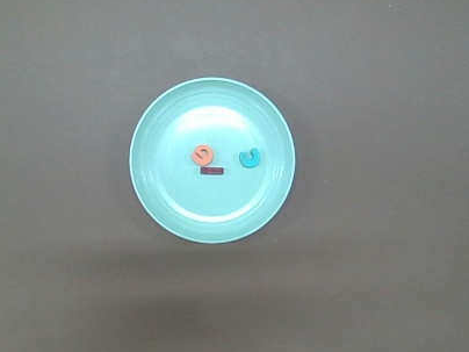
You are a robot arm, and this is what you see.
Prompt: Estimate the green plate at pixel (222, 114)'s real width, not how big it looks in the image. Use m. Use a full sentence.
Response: The green plate at pixel (222, 114) has a width of 0.196 meters.

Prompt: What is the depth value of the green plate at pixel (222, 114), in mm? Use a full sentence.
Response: The estimated depth of the green plate at pixel (222, 114) from the camera is 546 millimeters.

